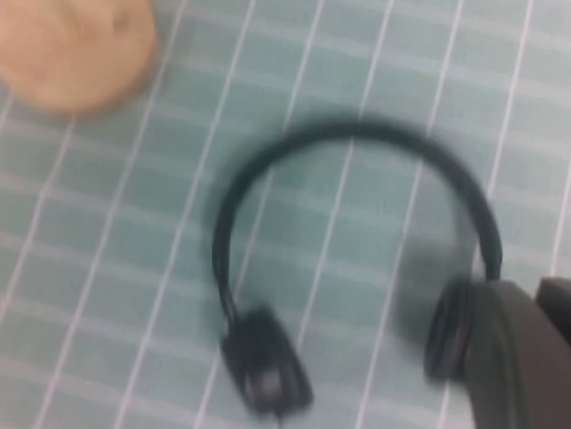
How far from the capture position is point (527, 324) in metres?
0.098

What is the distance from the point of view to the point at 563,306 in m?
0.111

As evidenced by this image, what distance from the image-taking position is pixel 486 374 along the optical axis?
0.105 meters

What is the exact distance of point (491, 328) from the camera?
0.335ft

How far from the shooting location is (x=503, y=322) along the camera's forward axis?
99 mm

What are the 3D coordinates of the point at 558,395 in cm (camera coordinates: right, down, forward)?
(3.0, 2.0, 8.1)

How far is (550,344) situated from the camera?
0.093 m

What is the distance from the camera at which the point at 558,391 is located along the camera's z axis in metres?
0.082

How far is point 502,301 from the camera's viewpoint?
10.6 centimetres

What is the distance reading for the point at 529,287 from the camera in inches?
16.04
